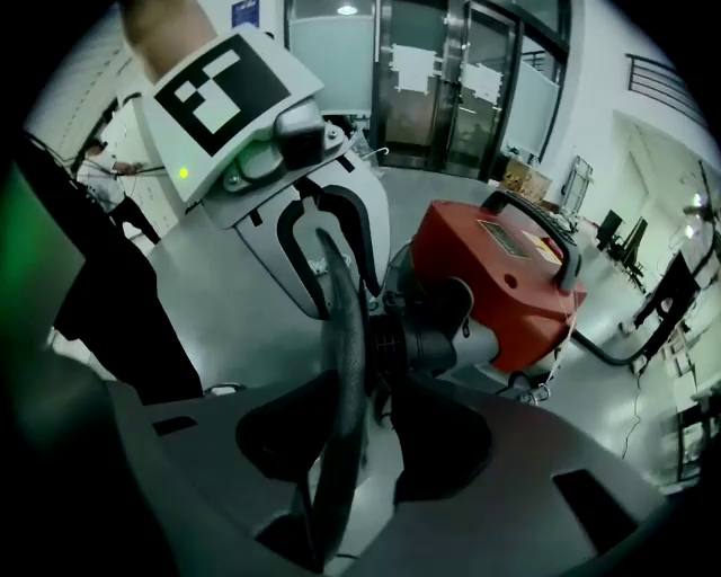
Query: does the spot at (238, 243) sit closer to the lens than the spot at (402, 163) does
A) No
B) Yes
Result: B) Yes
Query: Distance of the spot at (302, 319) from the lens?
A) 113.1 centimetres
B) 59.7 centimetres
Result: B) 59.7 centimetres
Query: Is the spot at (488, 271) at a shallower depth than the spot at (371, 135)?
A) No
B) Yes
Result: B) Yes
